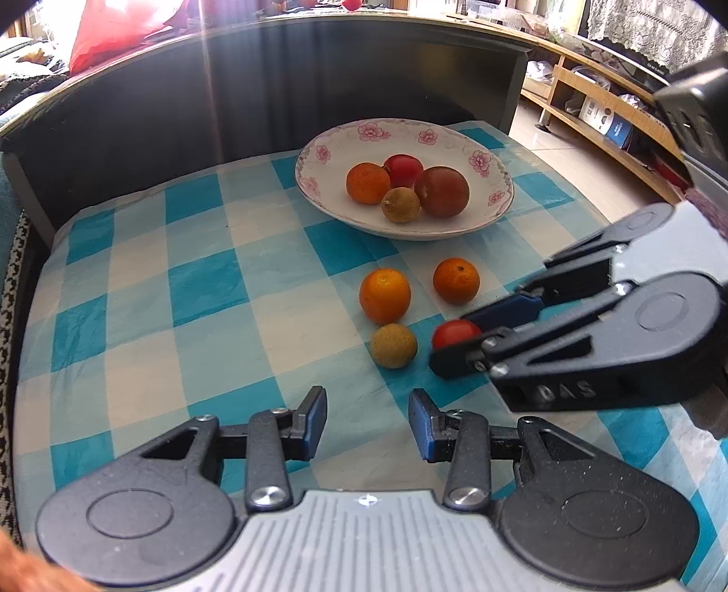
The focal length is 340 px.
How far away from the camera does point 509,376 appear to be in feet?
0.34

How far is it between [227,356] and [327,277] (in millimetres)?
85

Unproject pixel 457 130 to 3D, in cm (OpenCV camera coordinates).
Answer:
(11.5, -23.5, 37.3)

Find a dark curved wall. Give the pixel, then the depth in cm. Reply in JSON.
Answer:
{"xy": [319, 82], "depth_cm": 27.6}

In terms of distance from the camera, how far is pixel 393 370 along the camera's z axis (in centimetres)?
19.1

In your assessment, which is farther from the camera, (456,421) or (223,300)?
(223,300)

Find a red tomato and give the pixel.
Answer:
(455, 333)

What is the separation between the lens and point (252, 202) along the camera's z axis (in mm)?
271

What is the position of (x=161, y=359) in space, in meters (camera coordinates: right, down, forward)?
(-0.128, 0.027, 0.182)

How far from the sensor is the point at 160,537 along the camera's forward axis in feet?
0.14

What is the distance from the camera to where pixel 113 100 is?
0.612ft

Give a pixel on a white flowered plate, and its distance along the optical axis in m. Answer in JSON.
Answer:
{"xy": [455, 137], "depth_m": 0.294}

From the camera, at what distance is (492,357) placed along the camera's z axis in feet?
0.41

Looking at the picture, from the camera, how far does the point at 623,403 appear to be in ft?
0.24

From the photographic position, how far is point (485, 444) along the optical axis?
0.269ft

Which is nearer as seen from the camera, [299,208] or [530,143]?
[299,208]

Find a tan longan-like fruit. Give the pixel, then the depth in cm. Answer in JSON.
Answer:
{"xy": [392, 345], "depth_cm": 18.0}

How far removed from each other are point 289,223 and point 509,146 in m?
0.29

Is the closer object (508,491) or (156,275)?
(508,491)

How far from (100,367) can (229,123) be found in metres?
0.24

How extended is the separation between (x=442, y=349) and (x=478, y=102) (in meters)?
0.39
